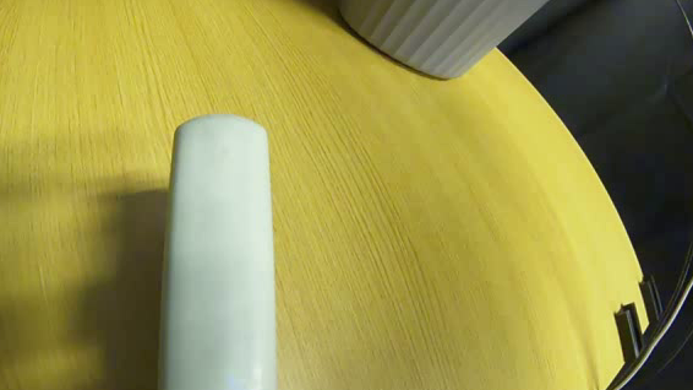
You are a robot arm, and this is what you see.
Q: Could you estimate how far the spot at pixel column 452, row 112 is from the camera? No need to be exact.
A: approximately 0.39 metres
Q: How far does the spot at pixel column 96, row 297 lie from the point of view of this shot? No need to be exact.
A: approximately 0.15 metres
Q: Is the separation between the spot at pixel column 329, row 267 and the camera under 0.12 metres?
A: nope
